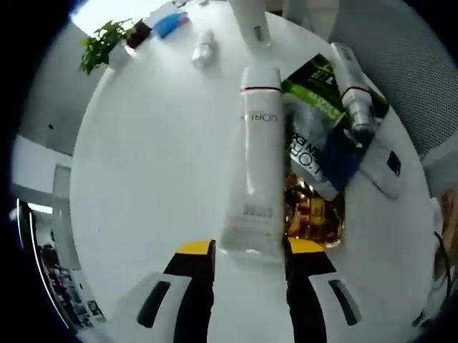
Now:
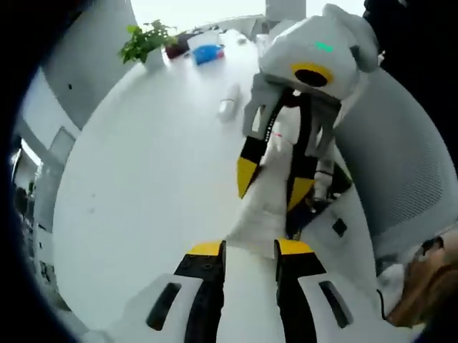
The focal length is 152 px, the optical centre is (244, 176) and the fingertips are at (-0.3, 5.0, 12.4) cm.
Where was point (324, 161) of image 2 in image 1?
[352, 73]
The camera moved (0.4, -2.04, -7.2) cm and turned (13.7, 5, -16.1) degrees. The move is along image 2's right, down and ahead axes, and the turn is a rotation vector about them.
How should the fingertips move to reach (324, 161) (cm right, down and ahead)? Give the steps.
Same point in image 1: (352, 73)
Lens distortion: too large to triangulate
Estimated depth: about 19.6 cm
Right of the camera: about 11.5 cm
Down from the camera: about -2.0 cm
From the fingertips = (right, down, depth) - fingertips = (11.5, -2.0, 19.6) - (-0.3, 5.0, 12.4) = (11.8, -7.0, 7.2) cm
Is that point where the fingertips would close? no
